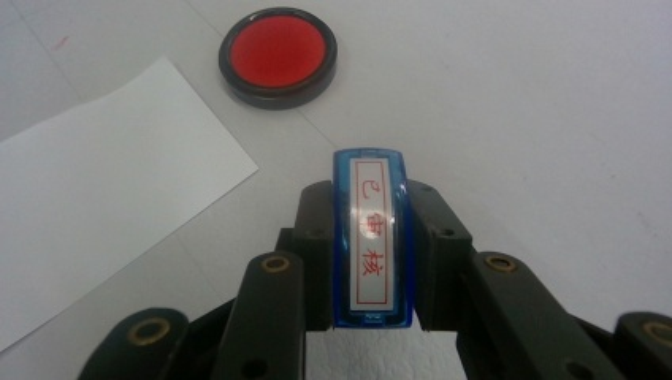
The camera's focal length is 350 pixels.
### Estimate, in the real 3D scene, the distance from the blue stamp seen at (370, 238) to pixel (18, 304). I need it in cm.
17.9cm

### Quick check: how far is pixel (649, 241) from pixel (227, 68), in cm?
23.2cm

### For pixel (227, 68) and the blue stamp seen at (370, 238), whose distance to the camera is larger?
pixel (227, 68)

